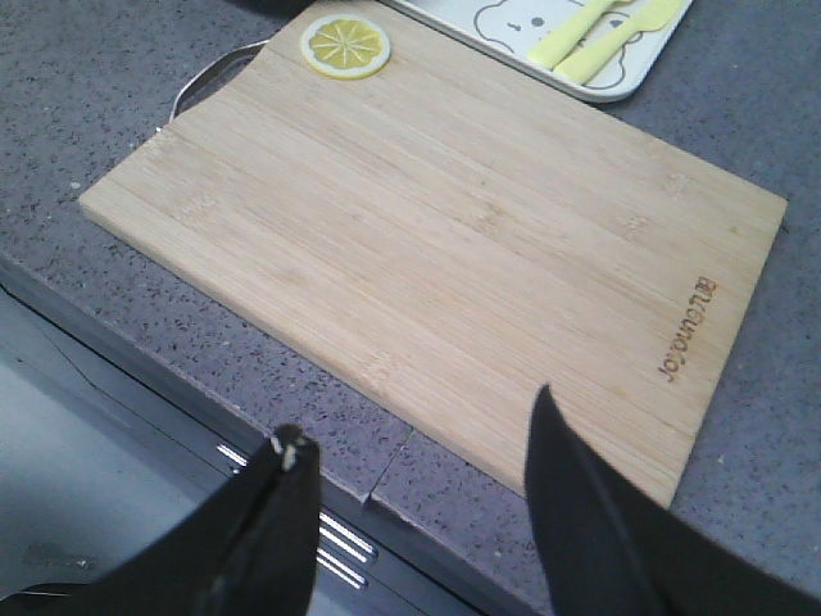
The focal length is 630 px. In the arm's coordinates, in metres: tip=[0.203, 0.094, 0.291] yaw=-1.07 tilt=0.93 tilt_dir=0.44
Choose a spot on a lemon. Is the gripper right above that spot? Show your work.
Lemon: pixel (343, 45)
Spot straight below the gripper: (389, 592)
Error right in the picture ≈ -0.032 m
Error up in the picture ≈ 0.317 m
Picture right, in the arm's axes = (cos(yaw), sin(yaw)) = (cos(-1.07), sin(-1.07)) = (0.480, -0.877)
Picture up, in the arm's axes = (-sin(yaw), cos(yaw)) = (0.877, 0.480)
Move = error right · picture right + error up · picture up = -0.032 · (0.480, -0.877) + 0.317 · (0.877, 0.480) = (0.263, 0.180) m
Target = tip + move = (0.203, 0.094) + (0.263, 0.180) = (0.466, 0.274) m
Length of the move = √(0.263² + 0.180²) = 0.319 m
Lined up (within 0.02 m)? 0.319 ≥ 0.02, so no
